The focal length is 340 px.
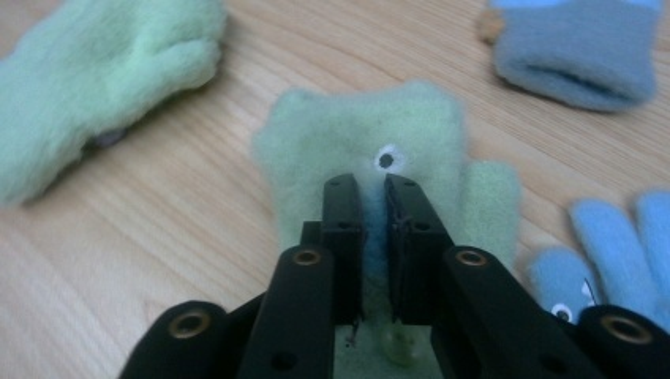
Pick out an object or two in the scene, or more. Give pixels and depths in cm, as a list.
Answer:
- light blue knit glove (609, 243): 10.6 cm
- little googly eye (387, 160): 9.4 cm

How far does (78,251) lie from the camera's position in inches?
4.49

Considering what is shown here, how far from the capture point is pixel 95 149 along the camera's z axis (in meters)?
0.132

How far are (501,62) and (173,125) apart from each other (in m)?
0.135

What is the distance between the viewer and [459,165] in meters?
0.093

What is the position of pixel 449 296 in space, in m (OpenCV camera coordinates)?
(0.020, 0.019, 0.061)

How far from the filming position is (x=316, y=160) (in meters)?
0.094

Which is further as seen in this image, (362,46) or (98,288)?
(362,46)

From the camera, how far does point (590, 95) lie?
0.133 meters

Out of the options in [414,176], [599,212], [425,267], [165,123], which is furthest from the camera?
[165,123]

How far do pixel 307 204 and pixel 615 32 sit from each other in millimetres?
150

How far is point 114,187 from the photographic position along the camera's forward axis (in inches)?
4.92

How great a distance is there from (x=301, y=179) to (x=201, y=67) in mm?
69

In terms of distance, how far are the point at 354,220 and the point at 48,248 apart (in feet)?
0.360

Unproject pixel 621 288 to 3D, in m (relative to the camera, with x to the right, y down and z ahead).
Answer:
(0.083, 0.029, 0.099)

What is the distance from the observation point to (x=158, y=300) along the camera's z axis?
0.352 ft

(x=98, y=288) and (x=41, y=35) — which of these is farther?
(x=41, y=35)

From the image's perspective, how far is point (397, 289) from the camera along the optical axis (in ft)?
0.242
